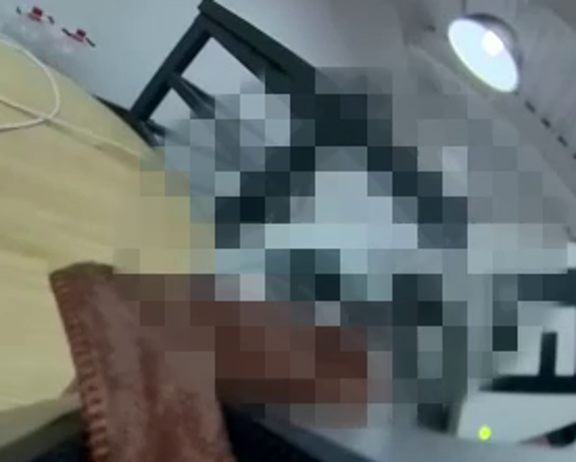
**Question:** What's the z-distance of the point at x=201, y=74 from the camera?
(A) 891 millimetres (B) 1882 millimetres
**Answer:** (B) 1882 millimetres

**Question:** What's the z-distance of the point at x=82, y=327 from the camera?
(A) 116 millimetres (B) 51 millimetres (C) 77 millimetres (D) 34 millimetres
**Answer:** (C) 77 millimetres

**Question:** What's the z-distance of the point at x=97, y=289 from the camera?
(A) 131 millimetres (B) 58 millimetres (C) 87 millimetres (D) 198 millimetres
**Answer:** (C) 87 millimetres

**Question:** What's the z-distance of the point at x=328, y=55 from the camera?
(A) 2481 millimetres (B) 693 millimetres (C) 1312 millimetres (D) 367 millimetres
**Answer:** (A) 2481 millimetres

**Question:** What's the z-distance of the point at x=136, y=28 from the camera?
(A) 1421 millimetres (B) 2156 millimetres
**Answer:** (A) 1421 millimetres

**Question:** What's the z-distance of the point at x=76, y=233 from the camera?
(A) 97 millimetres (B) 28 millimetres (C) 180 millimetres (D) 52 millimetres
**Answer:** (C) 180 millimetres

